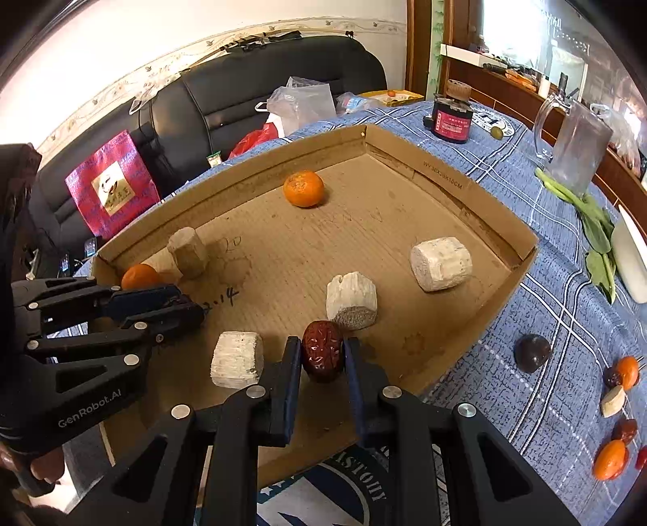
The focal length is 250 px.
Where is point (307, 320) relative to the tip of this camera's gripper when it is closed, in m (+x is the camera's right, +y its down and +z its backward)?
(-0.008, -0.012, -0.019)

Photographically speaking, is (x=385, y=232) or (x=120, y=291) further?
(x=385, y=232)

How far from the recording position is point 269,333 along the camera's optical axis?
5.69 inches

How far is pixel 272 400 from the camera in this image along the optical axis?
0.243ft

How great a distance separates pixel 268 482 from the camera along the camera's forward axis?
0.075 meters

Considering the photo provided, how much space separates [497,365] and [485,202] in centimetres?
11.9

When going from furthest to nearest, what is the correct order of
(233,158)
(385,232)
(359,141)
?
(233,158), (359,141), (385,232)

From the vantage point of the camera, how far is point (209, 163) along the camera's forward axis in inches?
31.77

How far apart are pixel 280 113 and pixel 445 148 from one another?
0.528m

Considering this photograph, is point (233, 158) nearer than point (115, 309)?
No

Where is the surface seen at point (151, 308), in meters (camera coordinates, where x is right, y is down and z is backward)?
(-0.111, 0.019, -0.135)

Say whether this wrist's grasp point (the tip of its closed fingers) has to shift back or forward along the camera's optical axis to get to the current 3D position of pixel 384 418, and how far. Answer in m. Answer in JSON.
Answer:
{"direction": "back", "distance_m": 0.062}

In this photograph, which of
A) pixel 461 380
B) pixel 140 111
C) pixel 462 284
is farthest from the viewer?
pixel 140 111

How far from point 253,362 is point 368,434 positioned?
2.54 inches

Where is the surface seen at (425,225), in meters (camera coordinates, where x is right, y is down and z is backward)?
(0.085, -0.043, -0.184)

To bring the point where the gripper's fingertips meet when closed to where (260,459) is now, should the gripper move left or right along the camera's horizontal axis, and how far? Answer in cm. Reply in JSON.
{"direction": "left", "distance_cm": 3.3}

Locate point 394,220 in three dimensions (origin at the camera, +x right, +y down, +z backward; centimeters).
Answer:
(6.0, -4.7, -18.9)

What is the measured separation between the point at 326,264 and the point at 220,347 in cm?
8.9

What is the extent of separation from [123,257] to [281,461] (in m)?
0.208

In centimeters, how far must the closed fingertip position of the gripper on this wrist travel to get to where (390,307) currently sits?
5.0

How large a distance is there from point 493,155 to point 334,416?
0.370 meters

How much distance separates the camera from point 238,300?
0.158 m

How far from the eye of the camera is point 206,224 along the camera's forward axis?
0.204 meters

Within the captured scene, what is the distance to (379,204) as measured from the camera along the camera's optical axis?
0.199 meters

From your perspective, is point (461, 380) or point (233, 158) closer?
point (461, 380)

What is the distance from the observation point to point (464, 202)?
0.566 feet

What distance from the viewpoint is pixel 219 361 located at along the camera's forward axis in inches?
4.25
